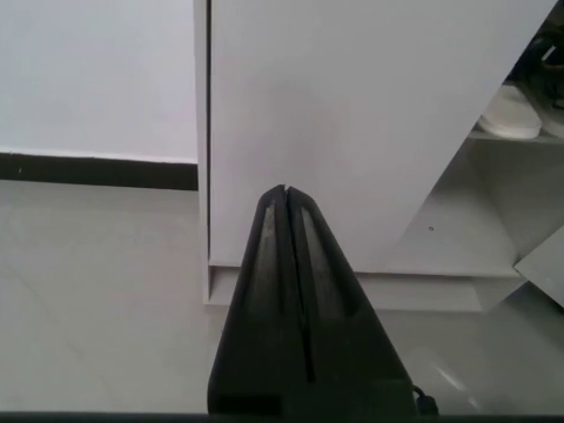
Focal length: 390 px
The camera sees the floor at x=34, y=307 at a depth of 0.634 metres.
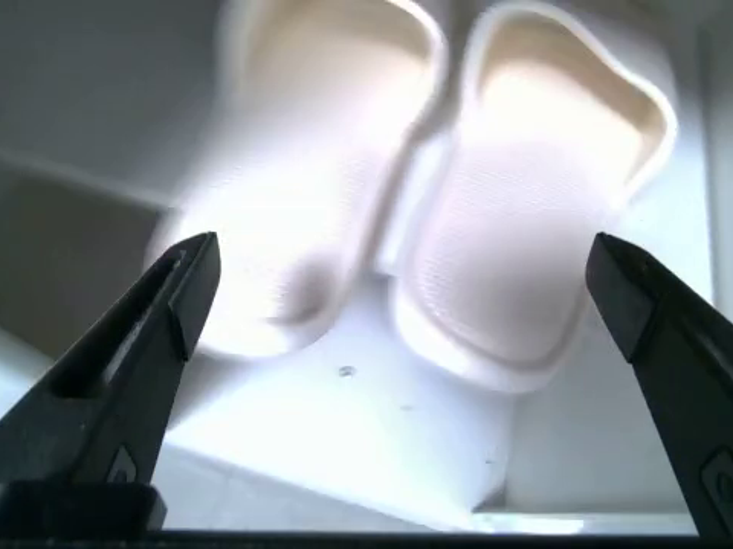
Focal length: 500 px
The camera sees the point at x=129, y=321 at a depth of 0.096 metres.
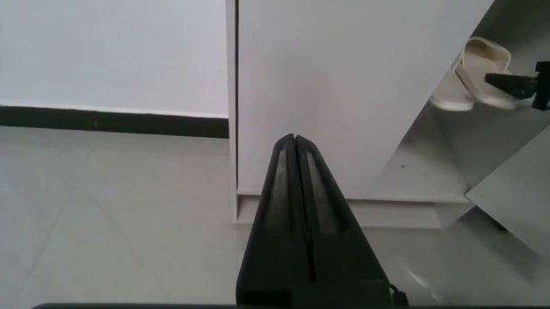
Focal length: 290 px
The camera sees the slippers at x=479, y=70 at a depth of 0.513 metres.
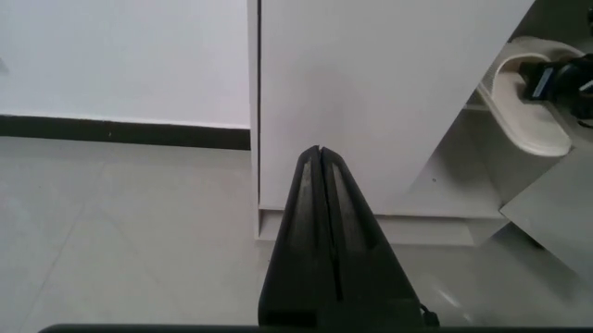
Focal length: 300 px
The camera sees the point at x=174, y=143 at a depth of 0.832 metres.
